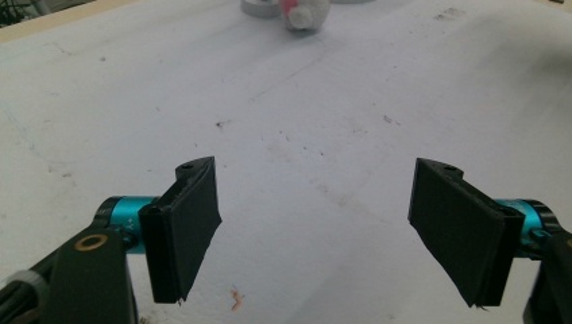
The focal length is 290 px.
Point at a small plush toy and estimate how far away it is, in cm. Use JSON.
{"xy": [310, 14], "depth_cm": 30.9}
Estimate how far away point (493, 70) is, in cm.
31.2
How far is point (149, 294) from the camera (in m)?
0.16
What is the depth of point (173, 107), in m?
0.25
